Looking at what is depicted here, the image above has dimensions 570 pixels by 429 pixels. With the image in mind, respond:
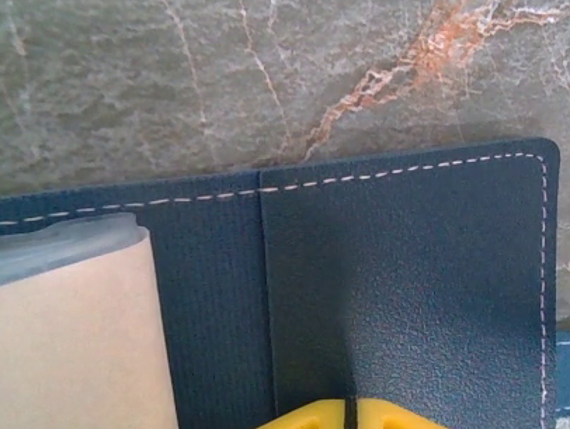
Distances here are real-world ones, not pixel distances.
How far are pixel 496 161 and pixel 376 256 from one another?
2.8 cm

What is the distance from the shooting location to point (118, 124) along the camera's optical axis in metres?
0.08

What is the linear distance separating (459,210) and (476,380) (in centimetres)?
3.4

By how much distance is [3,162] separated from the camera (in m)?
0.07

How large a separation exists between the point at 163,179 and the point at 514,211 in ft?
0.20

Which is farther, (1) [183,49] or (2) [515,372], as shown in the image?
(2) [515,372]

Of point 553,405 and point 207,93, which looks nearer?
point 207,93

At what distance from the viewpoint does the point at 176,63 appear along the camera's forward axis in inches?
3.03

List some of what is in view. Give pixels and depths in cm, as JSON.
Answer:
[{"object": "table", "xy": [322, 13], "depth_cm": 8.2}, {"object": "card holder", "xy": [406, 266], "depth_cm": 9.2}, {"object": "credit cards", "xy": [27, 379], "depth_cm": 6.1}]

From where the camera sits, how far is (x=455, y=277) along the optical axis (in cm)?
9.5

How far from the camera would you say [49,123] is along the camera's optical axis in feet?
0.24

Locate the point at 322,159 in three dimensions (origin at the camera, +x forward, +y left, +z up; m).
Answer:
(0.087, -0.006, 0.009)

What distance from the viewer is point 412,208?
90 mm

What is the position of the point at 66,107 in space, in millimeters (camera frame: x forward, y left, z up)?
(73, 27, 14)

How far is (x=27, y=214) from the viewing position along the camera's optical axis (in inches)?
2.80

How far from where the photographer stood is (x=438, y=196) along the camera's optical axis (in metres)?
0.09

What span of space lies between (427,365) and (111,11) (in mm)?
75

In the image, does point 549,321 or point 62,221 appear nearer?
point 62,221
